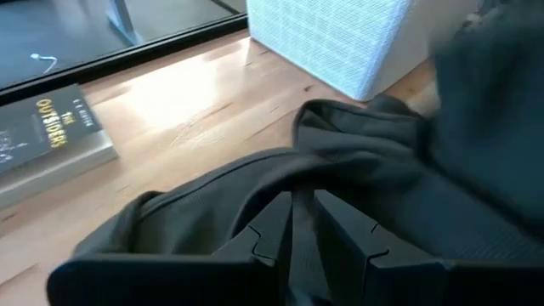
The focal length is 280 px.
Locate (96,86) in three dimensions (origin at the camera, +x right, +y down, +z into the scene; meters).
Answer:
(-0.259, -0.101, 0.397)

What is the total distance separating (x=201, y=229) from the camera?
22.2 cm

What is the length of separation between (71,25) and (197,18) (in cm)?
105.0

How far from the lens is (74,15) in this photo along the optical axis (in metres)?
2.437

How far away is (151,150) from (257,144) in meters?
0.128

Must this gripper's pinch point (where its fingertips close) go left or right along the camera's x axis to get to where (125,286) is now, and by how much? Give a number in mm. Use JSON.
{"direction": "left", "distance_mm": 30}

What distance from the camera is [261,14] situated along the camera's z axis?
0.449m

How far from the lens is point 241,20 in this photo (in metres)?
0.524

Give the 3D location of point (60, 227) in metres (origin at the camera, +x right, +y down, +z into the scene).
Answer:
(-0.206, 0.069, 0.263)

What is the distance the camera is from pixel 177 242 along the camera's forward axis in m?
0.215

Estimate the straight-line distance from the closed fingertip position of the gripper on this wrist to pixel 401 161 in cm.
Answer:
16.0

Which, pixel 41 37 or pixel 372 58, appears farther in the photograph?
pixel 41 37

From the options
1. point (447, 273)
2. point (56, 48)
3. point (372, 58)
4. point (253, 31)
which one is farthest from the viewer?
point (56, 48)

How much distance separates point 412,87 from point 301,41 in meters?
0.201

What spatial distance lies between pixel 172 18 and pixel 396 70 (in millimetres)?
2635

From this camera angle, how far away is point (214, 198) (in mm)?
237

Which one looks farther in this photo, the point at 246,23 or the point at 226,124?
the point at 246,23

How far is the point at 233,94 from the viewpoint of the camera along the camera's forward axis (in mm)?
405

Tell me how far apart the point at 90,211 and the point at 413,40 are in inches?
17.95

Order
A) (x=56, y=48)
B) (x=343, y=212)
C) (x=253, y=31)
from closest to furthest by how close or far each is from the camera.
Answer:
(x=343, y=212)
(x=253, y=31)
(x=56, y=48)

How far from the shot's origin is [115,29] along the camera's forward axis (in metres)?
2.338

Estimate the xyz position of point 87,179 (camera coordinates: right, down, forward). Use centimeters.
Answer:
(-20.4, 2.6, 29.8)

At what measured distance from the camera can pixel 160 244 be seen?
0.217 m

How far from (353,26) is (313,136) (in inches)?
7.02

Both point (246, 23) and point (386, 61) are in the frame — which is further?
point (246, 23)

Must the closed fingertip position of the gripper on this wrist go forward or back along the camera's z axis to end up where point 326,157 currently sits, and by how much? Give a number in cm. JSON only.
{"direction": "forward", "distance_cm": 13.3}

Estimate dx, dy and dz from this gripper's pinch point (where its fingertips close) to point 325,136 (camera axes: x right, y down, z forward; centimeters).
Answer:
(3.8, -3.7, 14.9)
